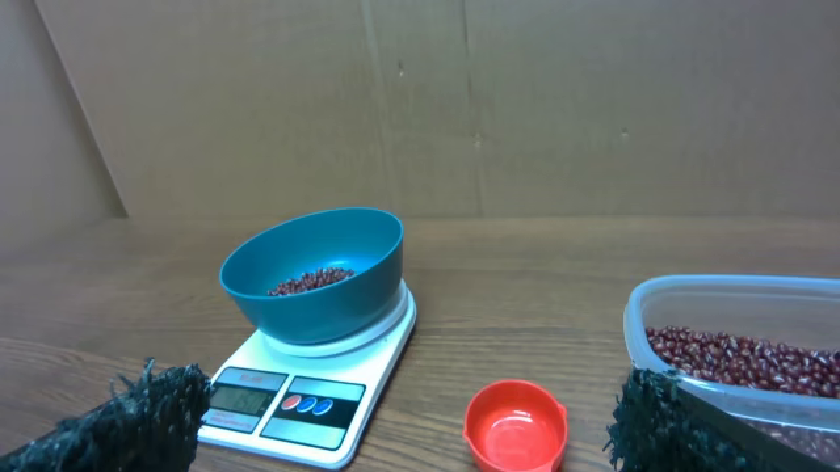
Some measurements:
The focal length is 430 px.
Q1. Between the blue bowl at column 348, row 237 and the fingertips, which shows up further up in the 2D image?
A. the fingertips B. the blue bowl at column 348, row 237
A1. B.

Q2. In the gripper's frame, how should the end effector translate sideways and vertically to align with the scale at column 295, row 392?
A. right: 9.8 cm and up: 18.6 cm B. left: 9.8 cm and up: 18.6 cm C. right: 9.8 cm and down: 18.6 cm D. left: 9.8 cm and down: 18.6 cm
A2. D.

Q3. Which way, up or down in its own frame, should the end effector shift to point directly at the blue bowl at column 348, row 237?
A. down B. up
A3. A.

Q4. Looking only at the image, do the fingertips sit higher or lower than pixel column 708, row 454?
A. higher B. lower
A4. A.

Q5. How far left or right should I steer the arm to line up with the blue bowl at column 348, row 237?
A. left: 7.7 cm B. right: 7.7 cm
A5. A.

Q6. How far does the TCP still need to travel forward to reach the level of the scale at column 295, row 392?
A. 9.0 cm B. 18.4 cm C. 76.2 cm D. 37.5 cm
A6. B.

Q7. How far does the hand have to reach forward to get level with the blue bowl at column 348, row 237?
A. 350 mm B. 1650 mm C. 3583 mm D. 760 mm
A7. A.

